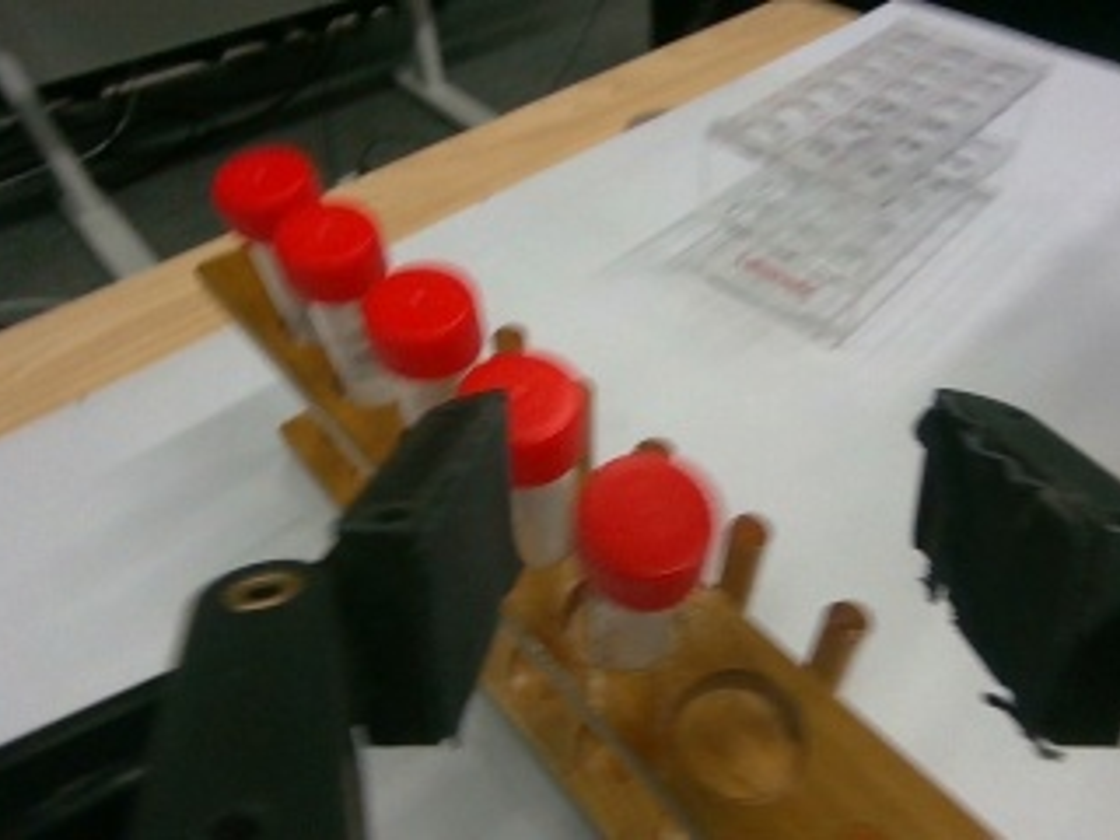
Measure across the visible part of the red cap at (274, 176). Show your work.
Actual size ≈ 2.3 cm
Edge pixels: (224, 219), (304, 152)
Size in the image = √((304 - 224)² + (219 - 152)²) = 104 px
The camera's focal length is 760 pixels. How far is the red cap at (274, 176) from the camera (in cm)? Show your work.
Depth = focal length · actual size / size in the image = 760 · 2.3 / 104 = 16.8 cm
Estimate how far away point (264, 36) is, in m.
1.89
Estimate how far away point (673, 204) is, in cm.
39.5
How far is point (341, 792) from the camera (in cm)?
4.7
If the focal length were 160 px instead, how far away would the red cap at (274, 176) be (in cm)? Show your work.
Depth = focal length · actual size / size in the image = 160 · 2.3 / 104 = 3.5 cm
